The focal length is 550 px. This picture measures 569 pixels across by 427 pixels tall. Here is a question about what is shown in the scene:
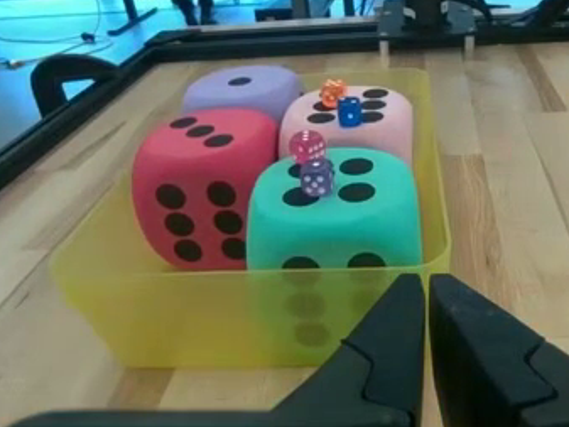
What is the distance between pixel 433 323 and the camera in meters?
0.091

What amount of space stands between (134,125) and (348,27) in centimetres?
32.6

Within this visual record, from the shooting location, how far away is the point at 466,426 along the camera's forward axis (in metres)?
0.075

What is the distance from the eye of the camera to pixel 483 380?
0.067m

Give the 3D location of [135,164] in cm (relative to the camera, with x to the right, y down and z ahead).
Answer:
(-8.2, -2.8, 32.9)

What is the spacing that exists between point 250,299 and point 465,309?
0.174 metres

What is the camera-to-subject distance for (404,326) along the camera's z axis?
0.260 feet

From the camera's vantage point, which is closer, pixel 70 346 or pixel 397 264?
pixel 397 264

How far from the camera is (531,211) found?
1.154 feet

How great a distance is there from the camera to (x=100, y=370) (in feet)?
0.998

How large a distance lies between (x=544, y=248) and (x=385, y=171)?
0.129 meters

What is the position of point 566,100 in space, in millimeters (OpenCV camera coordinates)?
(272, -110, 490)

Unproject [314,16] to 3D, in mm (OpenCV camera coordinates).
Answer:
(117, -744, 2051)

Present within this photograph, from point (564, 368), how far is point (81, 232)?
270 mm

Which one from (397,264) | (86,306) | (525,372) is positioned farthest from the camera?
(86,306)

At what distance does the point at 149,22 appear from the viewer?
14.260ft

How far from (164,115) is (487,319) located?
1.818 feet

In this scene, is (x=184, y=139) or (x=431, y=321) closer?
(x=431, y=321)

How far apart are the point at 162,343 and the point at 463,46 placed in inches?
21.27

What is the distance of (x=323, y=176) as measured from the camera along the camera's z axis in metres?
0.251

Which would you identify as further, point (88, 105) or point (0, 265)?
point (88, 105)

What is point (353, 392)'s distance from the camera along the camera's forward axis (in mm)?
61

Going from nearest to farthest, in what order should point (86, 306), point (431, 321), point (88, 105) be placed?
point (431, 321), point (86, 306), point (88, 105)
